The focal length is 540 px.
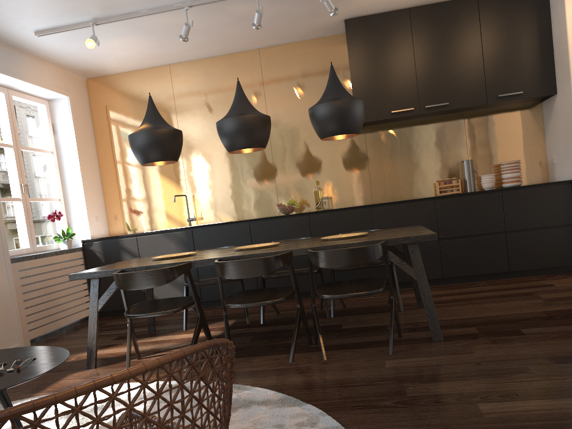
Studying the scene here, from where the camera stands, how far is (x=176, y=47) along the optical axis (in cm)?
591

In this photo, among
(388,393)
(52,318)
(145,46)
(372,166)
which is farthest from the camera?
(372,166)

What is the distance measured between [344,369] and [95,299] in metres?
1.86

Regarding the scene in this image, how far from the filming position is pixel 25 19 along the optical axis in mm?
4694

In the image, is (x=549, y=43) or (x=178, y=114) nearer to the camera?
(x=549, y=43)

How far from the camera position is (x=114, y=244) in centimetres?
589

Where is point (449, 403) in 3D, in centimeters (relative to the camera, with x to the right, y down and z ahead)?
(72, 83, 234)

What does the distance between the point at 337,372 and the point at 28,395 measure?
1.91 metres

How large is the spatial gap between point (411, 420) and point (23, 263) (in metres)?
4.03

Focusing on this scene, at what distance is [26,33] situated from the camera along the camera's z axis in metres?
4.99

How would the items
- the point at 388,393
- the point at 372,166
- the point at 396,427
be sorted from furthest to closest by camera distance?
the point at 372,166 → the point at 388,393 → the point at 396,427

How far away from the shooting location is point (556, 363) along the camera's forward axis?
2.69 metres

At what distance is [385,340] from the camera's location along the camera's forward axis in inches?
139

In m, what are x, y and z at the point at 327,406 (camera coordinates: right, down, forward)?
(0.19, 0.90, 2.47)

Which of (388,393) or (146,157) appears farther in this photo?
(146,157)

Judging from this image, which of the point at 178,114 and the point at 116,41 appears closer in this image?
the point at 116,41

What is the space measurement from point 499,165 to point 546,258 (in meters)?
1.21

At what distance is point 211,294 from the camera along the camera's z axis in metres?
5.74

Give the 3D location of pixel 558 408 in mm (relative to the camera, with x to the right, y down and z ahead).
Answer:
(1106, 786, 2146)

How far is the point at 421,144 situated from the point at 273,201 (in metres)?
1.78

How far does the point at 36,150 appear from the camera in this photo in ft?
19.2

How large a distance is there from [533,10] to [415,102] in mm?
1368

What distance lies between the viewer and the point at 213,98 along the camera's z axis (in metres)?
6.40
